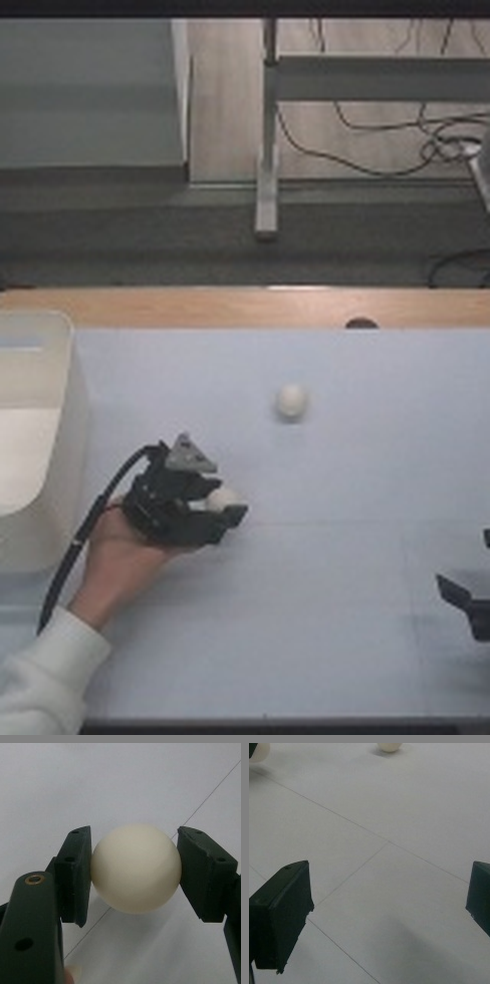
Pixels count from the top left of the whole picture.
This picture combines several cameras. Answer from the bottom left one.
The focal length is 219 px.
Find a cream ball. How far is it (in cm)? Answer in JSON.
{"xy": [136, 867], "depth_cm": 8.5}
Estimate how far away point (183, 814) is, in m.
0.159
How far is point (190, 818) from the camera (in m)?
0.159
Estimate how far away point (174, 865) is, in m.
0.095
